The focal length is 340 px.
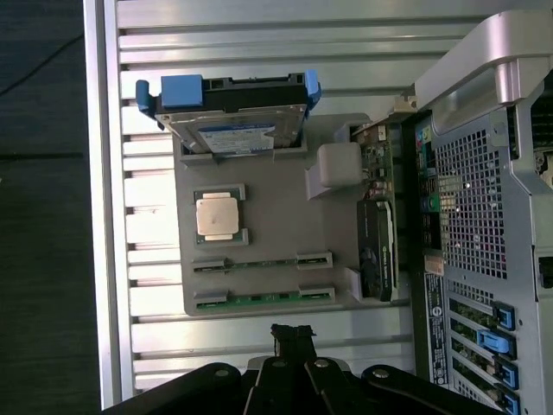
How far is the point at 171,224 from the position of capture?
0.374 meters

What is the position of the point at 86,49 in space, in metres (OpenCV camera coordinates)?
(-0.212, -0.182, 0.378)

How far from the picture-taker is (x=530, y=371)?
0.220 m

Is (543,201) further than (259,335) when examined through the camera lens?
No

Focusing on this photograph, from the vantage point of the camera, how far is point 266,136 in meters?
0.288

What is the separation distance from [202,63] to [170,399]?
36.9 cm

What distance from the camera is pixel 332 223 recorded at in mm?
369

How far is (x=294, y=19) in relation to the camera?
385mm

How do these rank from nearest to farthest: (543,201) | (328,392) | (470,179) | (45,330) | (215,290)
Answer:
(328,392), (543,201), (470,179), (215,290), (45,330)

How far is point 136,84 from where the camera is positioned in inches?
8.24

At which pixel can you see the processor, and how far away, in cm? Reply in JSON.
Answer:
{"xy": [216, 216], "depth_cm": 35.3}

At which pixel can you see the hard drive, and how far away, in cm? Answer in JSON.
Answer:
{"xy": [238, 134], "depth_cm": 27.8}

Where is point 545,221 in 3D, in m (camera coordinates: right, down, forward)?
(0.170, 0.006, 0.212)

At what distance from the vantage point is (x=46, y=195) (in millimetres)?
1223

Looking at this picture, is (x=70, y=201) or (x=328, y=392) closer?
(x=328, y=392)

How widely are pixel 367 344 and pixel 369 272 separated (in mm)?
105

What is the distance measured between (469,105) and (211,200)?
254 mm

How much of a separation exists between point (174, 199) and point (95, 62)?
178mm

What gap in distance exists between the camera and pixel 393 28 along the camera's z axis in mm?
388

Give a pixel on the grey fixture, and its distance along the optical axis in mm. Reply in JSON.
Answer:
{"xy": [285, 226], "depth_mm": 368}
